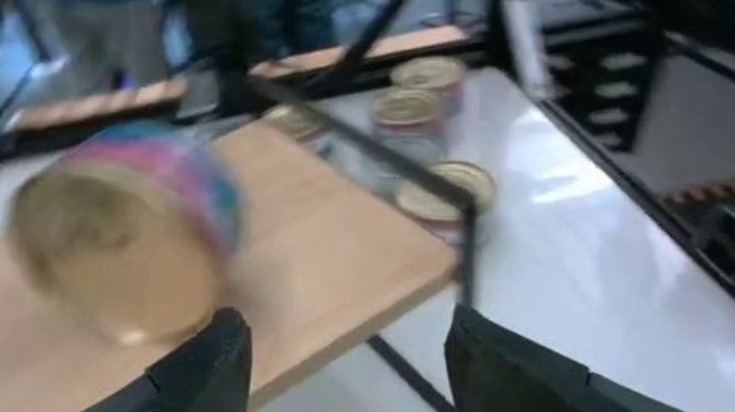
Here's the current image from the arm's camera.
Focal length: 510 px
You're trying to reach the blue-and-red-labelled tin near column 125, row 227. Move left or right?
Answer:
left
Estimate how much forward motion is left before the fingertips come level with the blue-and-red-labelled tin near column 125, row 227. Report lengths in cm.
Answer:
8.5
